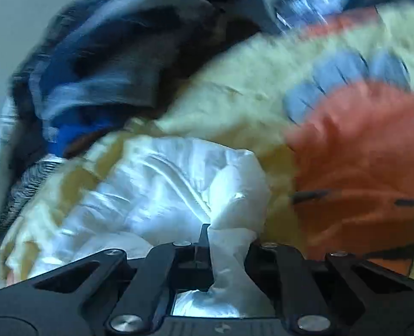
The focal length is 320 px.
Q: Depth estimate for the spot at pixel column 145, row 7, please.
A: 0.322 m
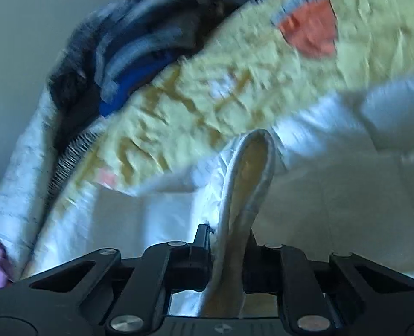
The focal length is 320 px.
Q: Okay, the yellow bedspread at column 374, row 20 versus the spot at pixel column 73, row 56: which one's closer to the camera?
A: The yellow bedspread at column 374, row 20
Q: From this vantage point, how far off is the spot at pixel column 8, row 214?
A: 0.782 m
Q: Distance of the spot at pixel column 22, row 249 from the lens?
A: 0.665 m
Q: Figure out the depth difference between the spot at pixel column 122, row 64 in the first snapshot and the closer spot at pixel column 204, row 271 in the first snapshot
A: 0.193 m
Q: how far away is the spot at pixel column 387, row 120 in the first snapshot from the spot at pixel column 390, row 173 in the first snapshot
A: 0.033 m
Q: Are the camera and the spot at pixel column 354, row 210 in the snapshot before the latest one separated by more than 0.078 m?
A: Yes
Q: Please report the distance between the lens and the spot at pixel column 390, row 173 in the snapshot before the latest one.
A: 0.135 m
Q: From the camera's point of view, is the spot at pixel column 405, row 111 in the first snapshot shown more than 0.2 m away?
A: No
